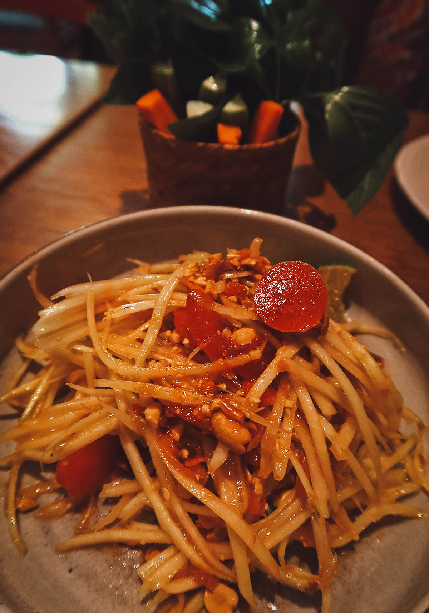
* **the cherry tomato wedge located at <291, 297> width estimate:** 1.1 inches
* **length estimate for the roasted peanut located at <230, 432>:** 0.6 inches
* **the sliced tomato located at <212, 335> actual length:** 1.6 inches
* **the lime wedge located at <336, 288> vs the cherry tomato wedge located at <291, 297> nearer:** the cherry tomato wedge
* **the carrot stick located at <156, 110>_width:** 0.6 inches
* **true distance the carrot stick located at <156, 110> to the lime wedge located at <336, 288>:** 5.2 inches
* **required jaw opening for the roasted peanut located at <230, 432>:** 0.3 inches
